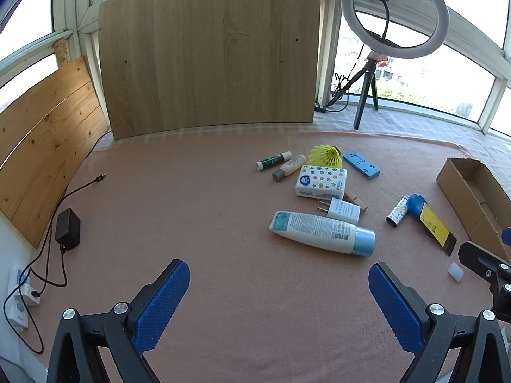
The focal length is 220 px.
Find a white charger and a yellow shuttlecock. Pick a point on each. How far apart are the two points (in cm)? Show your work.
White charger: at (344, 210), depth ≈ 30.5 cm
Yellow shuttlecock: at (326, 157), depth ≈ 35.9 cm
Offset in the image plane ≈ 8.9 cm
Depth offset = 35.9 - 30.5 = 5.4 cm
Distance = √(offset in the image plane² + depth offset²) = √(8.9² + 5.4²) = 10.4 cm
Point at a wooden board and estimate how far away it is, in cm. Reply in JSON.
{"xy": [212, 46], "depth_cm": 37.4}
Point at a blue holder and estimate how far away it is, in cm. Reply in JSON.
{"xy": [361, 164], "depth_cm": 40.5}
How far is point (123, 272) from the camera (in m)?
0.239
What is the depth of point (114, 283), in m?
0.225
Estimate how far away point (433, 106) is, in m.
0.667
